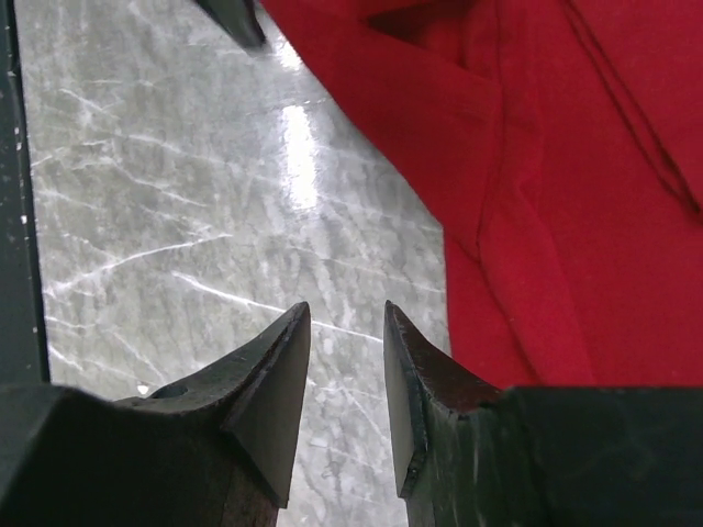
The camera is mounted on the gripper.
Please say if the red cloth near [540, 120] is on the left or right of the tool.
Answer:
Easy: right.
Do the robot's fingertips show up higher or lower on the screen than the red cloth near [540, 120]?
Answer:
The robot's fingertips are lower in the image.
